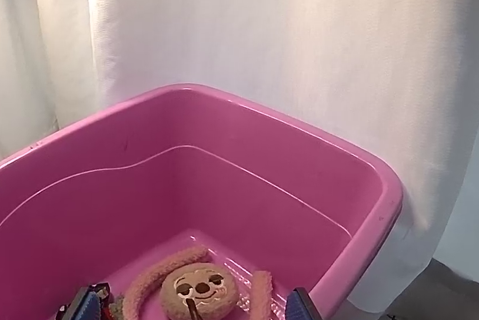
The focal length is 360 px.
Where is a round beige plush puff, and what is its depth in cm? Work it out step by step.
Pixel: (208, 284)
Edges: (160, 301), (236, 285)
Size in pixels = sqrt((236 - 160)^2 + (301 - 285)^2) = 78 px
Real size: about 7.6 cm
Depth = focal length * real size / size in pixels = 360 * 7.6 / 78 = 35.1 cm
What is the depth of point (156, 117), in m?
0.351
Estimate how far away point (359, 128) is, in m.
0.250
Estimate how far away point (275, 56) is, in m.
0.303
